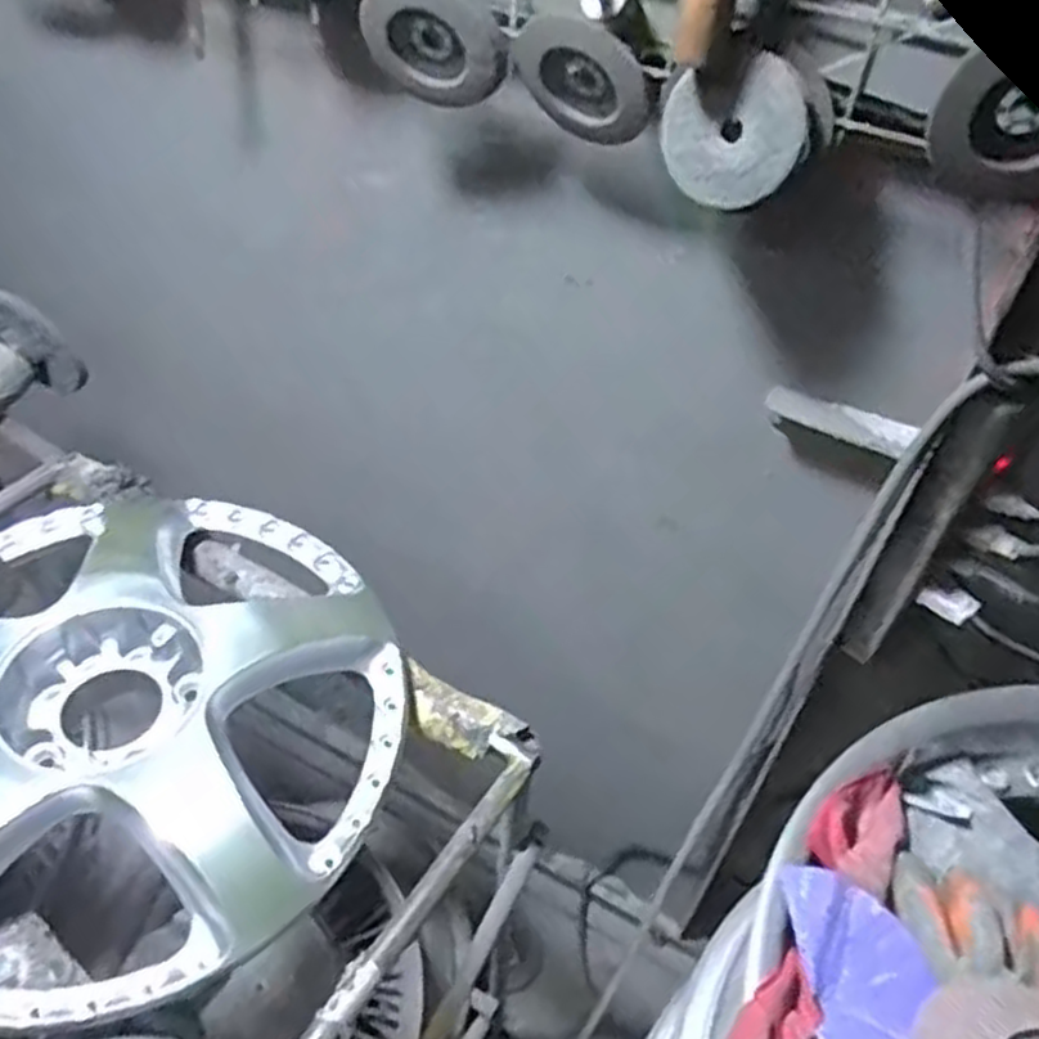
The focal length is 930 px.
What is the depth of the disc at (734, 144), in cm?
53.7
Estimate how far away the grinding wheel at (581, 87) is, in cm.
58.9
